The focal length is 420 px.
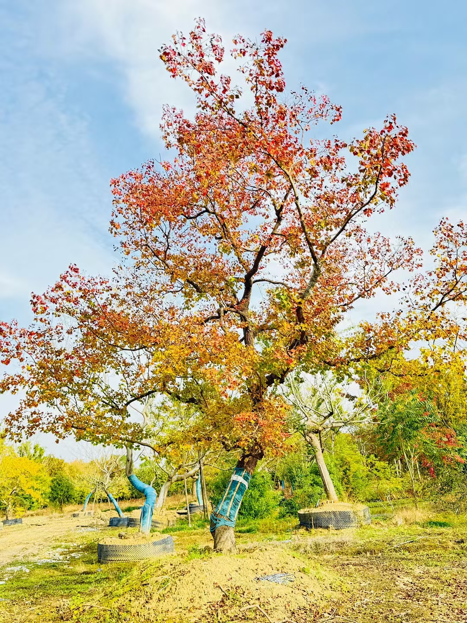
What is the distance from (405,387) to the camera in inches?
622

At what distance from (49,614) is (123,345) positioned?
5.06 metres

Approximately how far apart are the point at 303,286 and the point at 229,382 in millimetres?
3470

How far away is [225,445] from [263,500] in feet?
31.4

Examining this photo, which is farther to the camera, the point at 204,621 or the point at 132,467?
the point at 132,467

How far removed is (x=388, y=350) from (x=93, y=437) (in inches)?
257

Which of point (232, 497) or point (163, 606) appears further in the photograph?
point (232, 497)

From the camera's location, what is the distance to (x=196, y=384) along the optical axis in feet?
29.2

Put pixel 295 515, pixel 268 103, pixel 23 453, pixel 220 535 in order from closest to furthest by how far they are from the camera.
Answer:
pixel 268 103
pixel 220 535
pixel 295 515
pixel 23 453

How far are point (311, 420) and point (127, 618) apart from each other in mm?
11129

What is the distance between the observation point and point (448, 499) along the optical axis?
14.0 metres

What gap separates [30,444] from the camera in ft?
119

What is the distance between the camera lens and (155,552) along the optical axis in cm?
976

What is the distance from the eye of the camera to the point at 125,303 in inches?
404

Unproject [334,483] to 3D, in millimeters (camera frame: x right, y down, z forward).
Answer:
(3939, 6689, 16406)

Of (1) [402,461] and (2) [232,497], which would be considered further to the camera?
(1) [402,461]

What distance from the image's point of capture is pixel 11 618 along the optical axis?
19.2 feet

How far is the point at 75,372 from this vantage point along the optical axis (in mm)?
9703

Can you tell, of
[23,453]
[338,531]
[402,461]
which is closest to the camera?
[338,531]

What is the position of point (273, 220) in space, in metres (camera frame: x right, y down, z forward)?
(0.92, -2.06, 9.58)

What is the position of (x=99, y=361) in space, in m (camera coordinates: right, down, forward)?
(-3.16, 1.19, 9.91)

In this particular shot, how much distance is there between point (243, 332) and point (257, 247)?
193cm

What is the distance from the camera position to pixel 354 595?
5.65 meters
